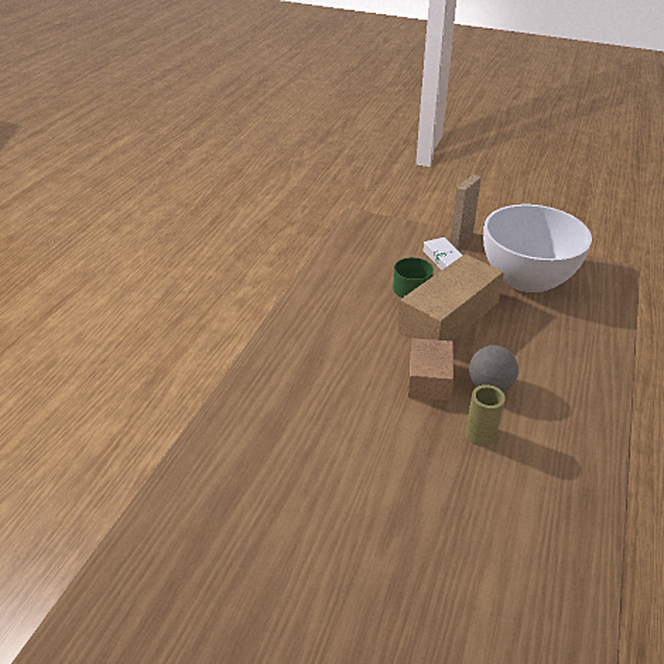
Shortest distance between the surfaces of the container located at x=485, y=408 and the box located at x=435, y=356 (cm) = 4.9
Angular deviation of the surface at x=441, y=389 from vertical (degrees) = 0
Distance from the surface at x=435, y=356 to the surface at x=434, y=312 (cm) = 7.4
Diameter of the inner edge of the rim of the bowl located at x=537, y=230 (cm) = 16.3
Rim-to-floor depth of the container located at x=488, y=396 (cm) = 6.4
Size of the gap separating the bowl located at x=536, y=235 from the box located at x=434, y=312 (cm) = 1.4
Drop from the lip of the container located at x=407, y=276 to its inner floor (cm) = 3.8
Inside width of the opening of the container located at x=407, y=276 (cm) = 6.1
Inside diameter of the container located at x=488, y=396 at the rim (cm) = 3.2
